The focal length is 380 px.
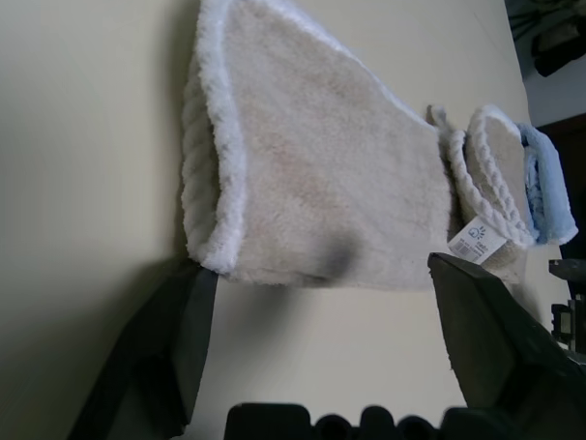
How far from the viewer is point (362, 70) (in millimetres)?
201

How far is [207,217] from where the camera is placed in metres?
0.12

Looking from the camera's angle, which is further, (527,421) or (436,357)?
(436,357)

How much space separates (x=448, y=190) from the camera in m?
0.28

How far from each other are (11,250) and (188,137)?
6.2cm

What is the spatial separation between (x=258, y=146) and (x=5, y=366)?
0.10 m

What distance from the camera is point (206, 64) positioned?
4.96 inches

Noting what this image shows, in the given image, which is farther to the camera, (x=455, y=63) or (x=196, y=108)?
(x=455, y=63)

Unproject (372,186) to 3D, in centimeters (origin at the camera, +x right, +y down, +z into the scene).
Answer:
(4.2, -1.8, 20.3)

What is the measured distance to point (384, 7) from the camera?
11.44 inches

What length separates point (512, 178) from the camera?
319mm

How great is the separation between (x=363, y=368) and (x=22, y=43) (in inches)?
7.10

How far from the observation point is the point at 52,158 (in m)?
0.10

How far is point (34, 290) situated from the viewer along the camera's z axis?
0.09m

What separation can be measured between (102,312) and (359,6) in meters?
0.25

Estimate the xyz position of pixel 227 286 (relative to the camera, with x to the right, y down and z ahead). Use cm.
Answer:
(-2.3, 2.4, 13.4)

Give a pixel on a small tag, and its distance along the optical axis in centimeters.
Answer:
(479, 241), 27.3 centimeters

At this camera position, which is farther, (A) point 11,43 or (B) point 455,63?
(B) point 455,63
